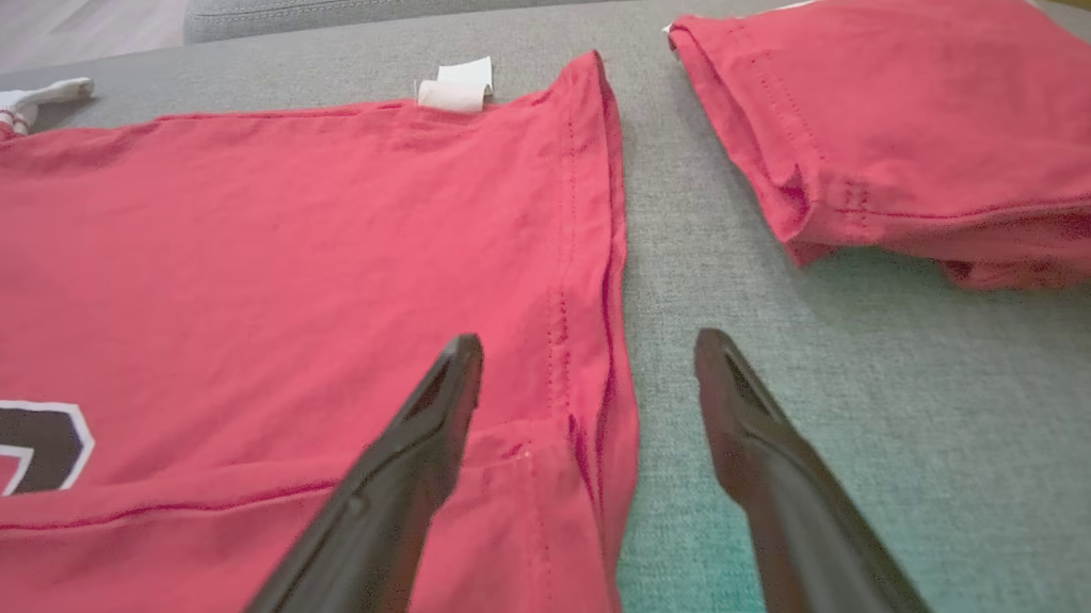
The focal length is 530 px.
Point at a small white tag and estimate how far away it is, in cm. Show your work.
Position in the image: (456, 92)
Endpoints: (420, 84), (491, 84)
Apparent span = 491 - 420 = 71 px
Actual span: about 2.9 cm
Distance from the camera = focal length * actual span / apparent span = 530 * 2.9 / 71 = 21.6 cm
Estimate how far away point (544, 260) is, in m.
0.161
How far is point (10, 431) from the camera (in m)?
0.141
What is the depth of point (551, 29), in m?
0.279
